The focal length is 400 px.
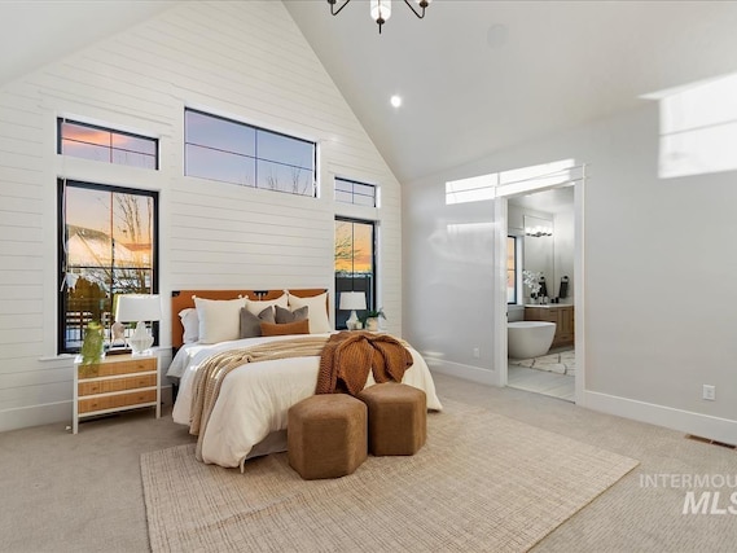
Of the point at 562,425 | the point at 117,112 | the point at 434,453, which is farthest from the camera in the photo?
the point at 117,112

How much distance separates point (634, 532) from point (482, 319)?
316 centimetres

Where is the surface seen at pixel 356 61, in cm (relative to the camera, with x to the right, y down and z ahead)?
(-14, -274, 508)

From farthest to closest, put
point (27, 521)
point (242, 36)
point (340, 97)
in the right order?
point (340, 97) → point (242, 36) → point (27, 521)

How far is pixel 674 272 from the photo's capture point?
3.34 metres

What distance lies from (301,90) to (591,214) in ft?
12.9

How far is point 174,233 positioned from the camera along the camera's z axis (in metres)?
4.34

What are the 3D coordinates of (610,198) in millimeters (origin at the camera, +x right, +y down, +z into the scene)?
(2353, -754, 3761)

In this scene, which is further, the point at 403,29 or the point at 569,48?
the point at 403,29

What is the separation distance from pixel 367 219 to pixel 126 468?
427 cm

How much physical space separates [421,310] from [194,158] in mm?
3598

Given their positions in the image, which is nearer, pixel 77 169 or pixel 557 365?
pixel 77 169

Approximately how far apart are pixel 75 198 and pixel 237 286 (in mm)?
1751

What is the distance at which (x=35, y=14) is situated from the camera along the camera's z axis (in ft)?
9.74

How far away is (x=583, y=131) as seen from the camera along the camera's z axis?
156 inches

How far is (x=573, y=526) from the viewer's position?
2010 mm

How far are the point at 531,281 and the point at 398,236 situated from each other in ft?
10.0

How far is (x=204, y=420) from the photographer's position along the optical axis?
9.38 ft

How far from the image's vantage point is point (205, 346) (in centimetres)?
387

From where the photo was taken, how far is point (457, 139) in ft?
16.5

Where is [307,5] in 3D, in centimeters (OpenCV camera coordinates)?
(-74, -331, 490)

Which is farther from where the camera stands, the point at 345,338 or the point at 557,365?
the point at 557,365

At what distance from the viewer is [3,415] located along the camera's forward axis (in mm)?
3497
